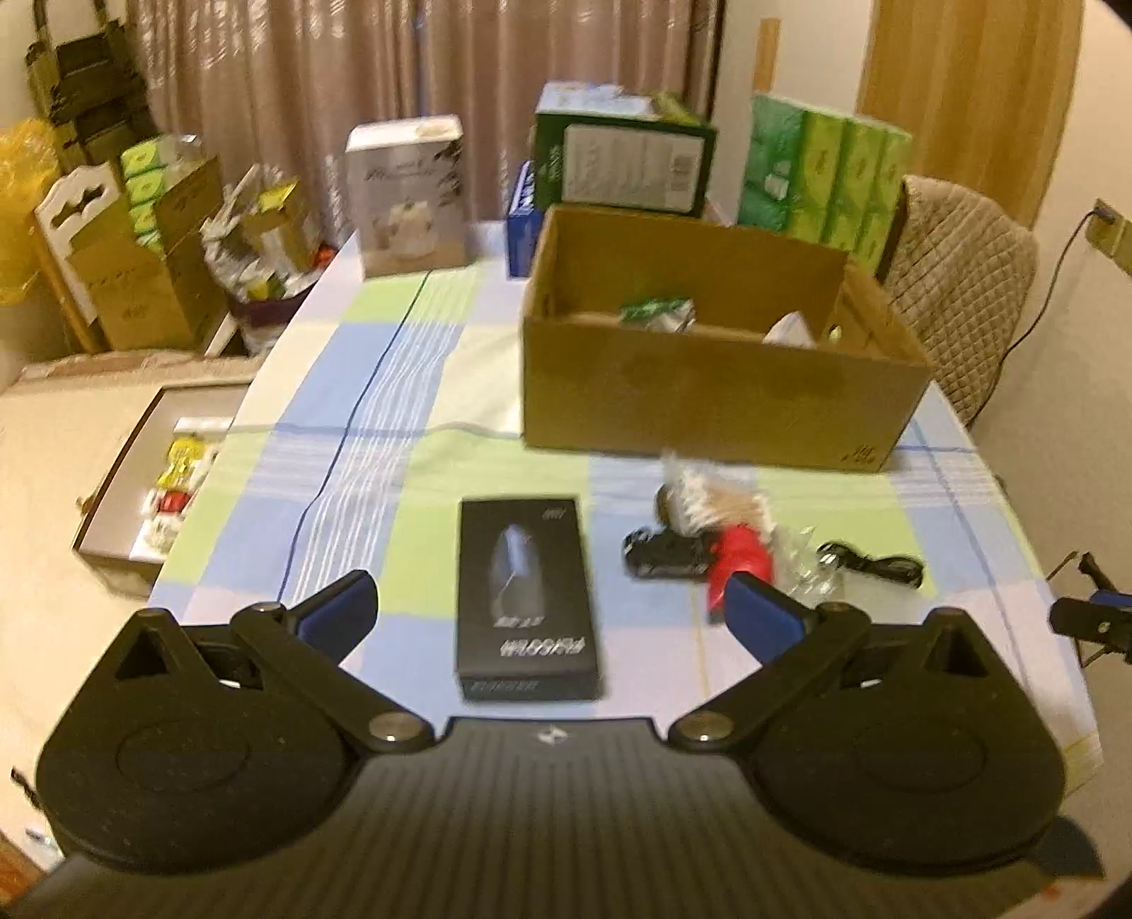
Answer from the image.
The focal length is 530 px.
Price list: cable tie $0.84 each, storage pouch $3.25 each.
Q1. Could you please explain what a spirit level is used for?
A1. A spirit level is used to check whether a surface is perfectly horizontal or vertical.

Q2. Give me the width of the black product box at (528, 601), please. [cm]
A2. about 7.7 centimeters

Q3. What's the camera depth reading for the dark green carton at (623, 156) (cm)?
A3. about 51.6 centimeters

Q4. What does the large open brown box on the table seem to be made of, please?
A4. It seems to be made of cardboard.

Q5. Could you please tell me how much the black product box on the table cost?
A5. I'm sorry, but the photo doesn't show what it cost, so I can't tell.

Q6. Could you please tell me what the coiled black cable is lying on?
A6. The checked tablecloth.

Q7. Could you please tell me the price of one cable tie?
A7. One cable tie costs $0.84.

